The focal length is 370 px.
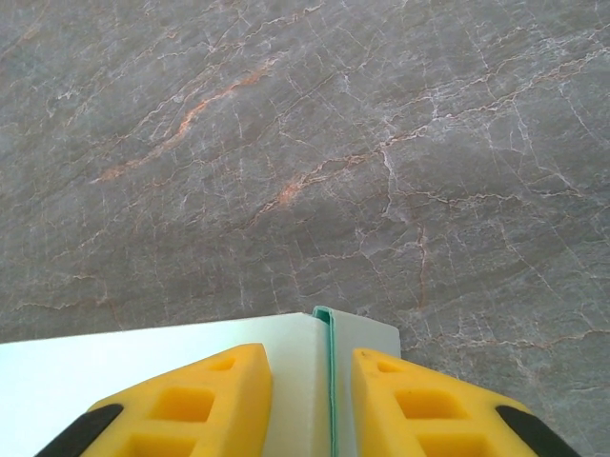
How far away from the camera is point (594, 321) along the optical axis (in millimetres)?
155

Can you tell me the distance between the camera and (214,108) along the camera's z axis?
27.6cm

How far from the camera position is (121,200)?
0.941 feet

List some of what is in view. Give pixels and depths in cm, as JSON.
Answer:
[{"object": "box", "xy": [144, 357], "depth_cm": 11.2}]

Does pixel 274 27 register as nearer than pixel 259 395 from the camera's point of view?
No

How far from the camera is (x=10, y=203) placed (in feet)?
1.127

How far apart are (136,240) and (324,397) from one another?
8.80 inches

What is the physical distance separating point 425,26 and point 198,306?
22.3cm

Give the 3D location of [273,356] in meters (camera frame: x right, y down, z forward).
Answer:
(-0.009, 0.034, 0.096)

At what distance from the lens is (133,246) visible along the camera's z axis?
268 millimetres

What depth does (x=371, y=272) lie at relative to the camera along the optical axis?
0.648 ft

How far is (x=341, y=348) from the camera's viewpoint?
10.0cm

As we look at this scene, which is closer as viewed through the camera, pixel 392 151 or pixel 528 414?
pixel 528 414

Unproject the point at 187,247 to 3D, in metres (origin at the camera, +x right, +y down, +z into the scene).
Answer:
(-0.081, 0.015, 0.249)

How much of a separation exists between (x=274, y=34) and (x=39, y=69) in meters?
0.289

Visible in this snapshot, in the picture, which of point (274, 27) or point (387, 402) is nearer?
point (387, 402)

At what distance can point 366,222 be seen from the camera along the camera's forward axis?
20.6 cm

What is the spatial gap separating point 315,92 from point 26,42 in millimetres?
391
